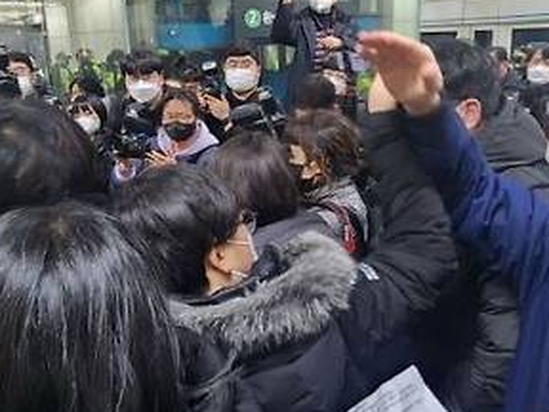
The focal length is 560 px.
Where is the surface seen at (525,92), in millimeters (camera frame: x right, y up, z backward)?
(2243, 1029, -4959)

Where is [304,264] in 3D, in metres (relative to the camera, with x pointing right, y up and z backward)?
(0.06, -0.11, -1.16)

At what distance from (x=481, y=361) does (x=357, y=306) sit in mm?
595

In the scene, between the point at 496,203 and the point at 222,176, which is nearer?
the point at 496,203

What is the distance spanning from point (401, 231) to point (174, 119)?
192 cm

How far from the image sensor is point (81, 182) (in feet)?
5.13

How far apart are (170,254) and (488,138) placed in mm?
1390

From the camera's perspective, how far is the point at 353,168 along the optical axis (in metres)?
2.22

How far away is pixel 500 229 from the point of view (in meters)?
1.39

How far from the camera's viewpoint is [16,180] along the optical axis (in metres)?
1.42

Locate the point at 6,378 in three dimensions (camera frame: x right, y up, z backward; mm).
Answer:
(-350, -223, -750)

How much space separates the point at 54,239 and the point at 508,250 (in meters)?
1.08

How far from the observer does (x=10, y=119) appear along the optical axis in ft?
4.81

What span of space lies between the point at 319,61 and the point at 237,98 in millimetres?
670

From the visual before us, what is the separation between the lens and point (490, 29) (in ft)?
43.5

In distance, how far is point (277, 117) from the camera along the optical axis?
11.6 ft

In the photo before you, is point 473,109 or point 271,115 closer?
point 473,109

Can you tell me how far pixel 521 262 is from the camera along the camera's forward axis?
140 cm

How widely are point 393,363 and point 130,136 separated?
252 centimetres

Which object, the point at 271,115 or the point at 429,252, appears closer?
the point at 429,252

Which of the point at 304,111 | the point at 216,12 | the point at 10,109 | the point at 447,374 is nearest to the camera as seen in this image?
the point at 10,109

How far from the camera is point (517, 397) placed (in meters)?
1.30

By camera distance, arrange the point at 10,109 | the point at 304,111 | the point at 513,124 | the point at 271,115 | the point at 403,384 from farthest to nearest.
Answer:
the point at 271,115 → the point at 304,111 → the point at 513,124 → the point at 10,109 → the point at 403,384
